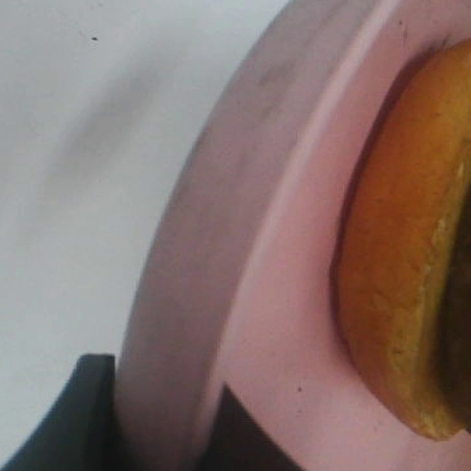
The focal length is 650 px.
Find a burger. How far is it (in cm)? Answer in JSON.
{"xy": [444, 270], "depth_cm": 13.6}
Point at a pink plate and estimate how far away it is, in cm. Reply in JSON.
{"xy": [234, 312], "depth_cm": 7.5}
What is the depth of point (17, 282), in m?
0.255
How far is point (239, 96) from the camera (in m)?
0.093
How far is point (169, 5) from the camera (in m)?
0.279
